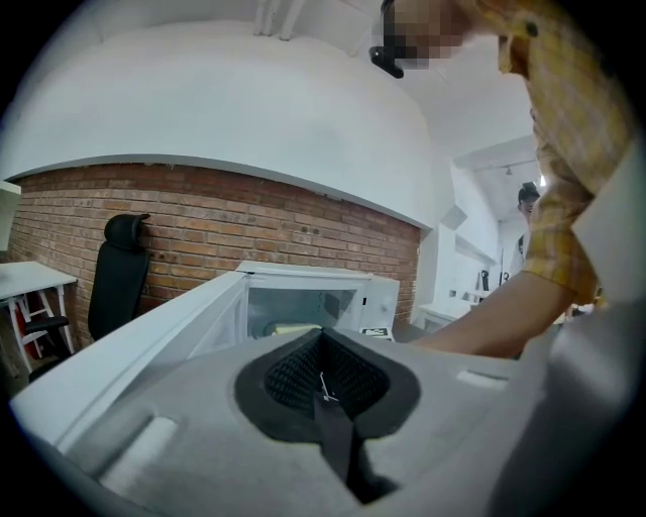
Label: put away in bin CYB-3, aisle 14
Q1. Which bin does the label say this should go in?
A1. The label says it should go in bin CYB-3.

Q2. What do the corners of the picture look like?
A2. The corners are black, because the wide round lens view doesn't fill the frame.

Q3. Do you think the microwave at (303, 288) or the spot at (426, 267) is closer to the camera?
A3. microwave at (303, 288)

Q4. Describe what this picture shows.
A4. A wide-angle view of a white room with a brick wall, a black office chair, a white box-shaped appliance, and a person in a yellow checked shirt reaching down on the right, with a grey surface holding a black-rimmed opening in front.

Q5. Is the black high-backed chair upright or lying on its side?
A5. The black chair is upright.

